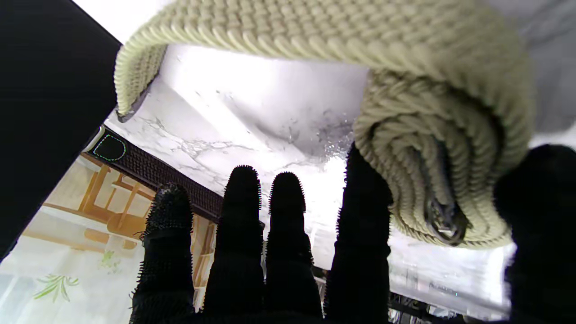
**Question:** Check the photo: how much farther is the spot at <66, 261> than the spot at <183, 49>? Reply in plain English.
**Answer:** 38.8 cm behind.

**Question:** How much distance separates the camera from the spot at <453, 33>? Reply in plain English.
**Answer:** Roughly 5.6 cm from the viewpoint.

**Question:** Of the spot at <51, 204> and the spot at <273, 70>, which has the smaller depth? Reply in plain English.
**Answer:** Pretty sure it's the spot at <273, 70>.

**Question:** camera to the spot at <89, 239> distance pls
Reply in plain English.
**Answer:** Roughly 55.1 cm from the viewpoint.

**Question:** Any idea how far the spot at <315, 187> is from the spot at <183, 49>? Reply in plain English.
**Answer:** I'd say 15.3 cm.

**Question:** I'm wondering how far the spot at <273, 70> is from the spot at <453, 33>. Reply in plain English.
**Answer:** Straight line: 7.3 cm.

**Question:** Range to the spot at <315, 187>? Reply in plain English.
**Answer:** Looks like 22.7 cm.

**Question:** Next, the distance between the spot at <51, 204> and the spot at <89, 239>. Reply in plain English.
**Answer:** They're about 11.3 cm apart.

